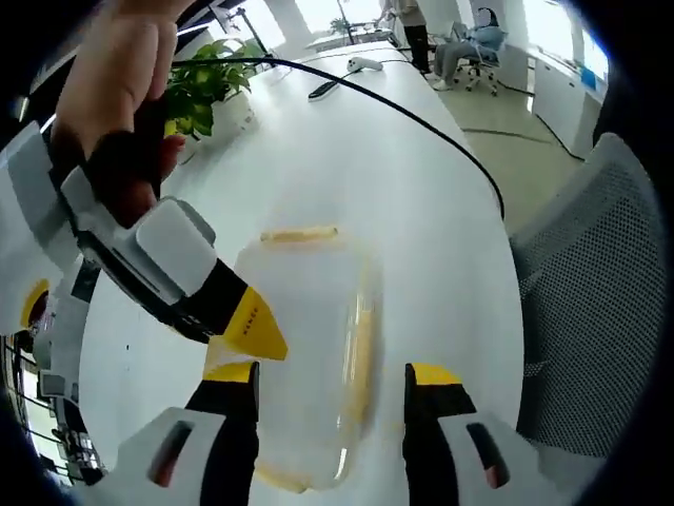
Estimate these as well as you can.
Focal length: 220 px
(1) So how far away from us is the spot at x=272, y=373 in this picture?
(A) 0.024 m
(B) 0.194 m
(C) 0.096 m
(D) 0.048 m
Solution: (B) 0.194 m
(2) Do you think the spot at x=286, y=413 or the spot at x=331, y=257 is closer to the camera?
(A) the spot at x=286, y=413
(B) the spot at x=331, y=257
Solution: (A) the spot at x=286, y=413
(3) Identify whichever of the spot at x=440, y=131 and the spot at x=303, y=444 lies farther from the camera.
(A) the spot at x=440, y=131
(B) the spot at x=303, y=444
Solution: (A) the spot at x=440, y=131
(4) how far behind the spot at x=334, y=396, depth-wise, is the spot at x=458, y=258?
(A) 0.026 m
(B) 0.013 m
Solution: (A) 0.026 m
